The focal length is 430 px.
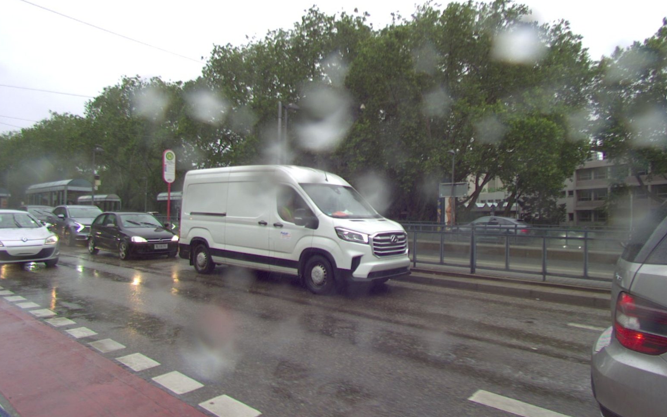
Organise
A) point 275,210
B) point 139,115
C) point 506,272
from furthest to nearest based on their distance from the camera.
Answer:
1. point 139,115
2. point 506,272
3. point 275,210

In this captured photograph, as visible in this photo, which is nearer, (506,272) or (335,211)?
(335,211)

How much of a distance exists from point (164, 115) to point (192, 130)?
16.0 metres

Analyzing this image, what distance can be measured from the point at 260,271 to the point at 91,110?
77.8 metres

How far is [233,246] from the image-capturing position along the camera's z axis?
9.15m

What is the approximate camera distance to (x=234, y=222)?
9.18 m

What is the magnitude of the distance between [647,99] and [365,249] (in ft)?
161

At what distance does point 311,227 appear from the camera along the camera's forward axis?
7834mm

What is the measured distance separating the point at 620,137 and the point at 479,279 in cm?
4233

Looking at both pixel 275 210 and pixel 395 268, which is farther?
pixel 275 210

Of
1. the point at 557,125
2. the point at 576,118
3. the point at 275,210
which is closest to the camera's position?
the point at 275,210

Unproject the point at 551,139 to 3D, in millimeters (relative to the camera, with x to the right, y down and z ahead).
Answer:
(15332, -4707, 29992)

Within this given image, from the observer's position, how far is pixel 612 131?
41.9m

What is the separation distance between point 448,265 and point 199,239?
19.4 ft

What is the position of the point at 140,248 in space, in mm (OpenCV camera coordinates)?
(-5549, 1126, 12370)

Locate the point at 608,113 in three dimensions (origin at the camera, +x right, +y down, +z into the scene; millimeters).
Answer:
(27479, -9226, 42383)

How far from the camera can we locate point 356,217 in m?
7.87

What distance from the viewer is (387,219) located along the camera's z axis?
8.23 metres

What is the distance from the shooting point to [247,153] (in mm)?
42511

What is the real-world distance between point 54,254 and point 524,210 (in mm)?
68660

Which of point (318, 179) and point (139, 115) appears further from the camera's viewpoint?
point (139, 115)

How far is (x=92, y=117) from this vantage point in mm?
73480

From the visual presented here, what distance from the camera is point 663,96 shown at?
137 ft
